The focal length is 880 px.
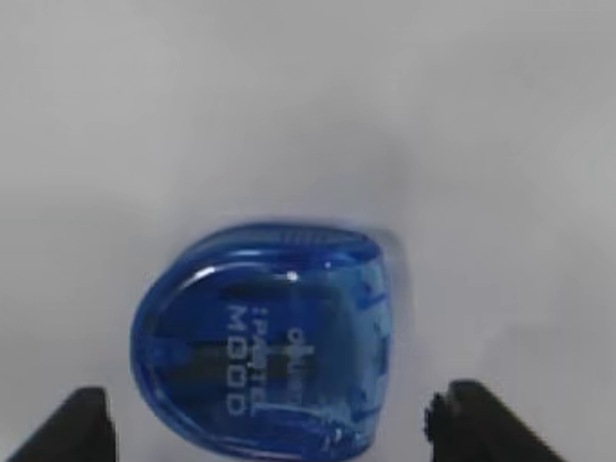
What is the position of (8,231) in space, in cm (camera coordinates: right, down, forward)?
(-5.3, 0.0, 15.6)

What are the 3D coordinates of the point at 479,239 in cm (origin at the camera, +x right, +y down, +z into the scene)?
(2.8, 0.1, 14.8)

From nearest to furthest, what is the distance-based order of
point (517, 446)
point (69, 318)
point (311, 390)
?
point (517, 446)
point (311, 390)
point (69, 318)

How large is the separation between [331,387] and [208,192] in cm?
4.0

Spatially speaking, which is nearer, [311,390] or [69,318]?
[311,390]

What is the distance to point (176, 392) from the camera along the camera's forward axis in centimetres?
13.8

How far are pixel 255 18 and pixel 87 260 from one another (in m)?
0.052

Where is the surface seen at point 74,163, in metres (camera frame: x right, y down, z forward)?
(-0.040, -0.012, 0.153)

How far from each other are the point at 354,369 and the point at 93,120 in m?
0.061

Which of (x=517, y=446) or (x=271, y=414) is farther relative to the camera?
(x=271, y=414)

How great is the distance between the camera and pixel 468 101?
5.66 inches

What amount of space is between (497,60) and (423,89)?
0.012m

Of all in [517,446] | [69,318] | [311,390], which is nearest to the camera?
[517,446]

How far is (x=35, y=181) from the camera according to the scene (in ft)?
0.506

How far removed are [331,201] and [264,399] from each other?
3.5 cm

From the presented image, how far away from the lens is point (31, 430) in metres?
0.164

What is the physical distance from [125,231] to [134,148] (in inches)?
0.58

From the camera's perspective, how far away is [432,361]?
15.3 centimetres

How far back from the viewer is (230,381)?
0.449 feet

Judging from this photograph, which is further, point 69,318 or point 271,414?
point 69,318

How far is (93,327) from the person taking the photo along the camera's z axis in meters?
0.158

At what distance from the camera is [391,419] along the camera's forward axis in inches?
6.14

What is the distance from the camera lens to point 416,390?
154mm
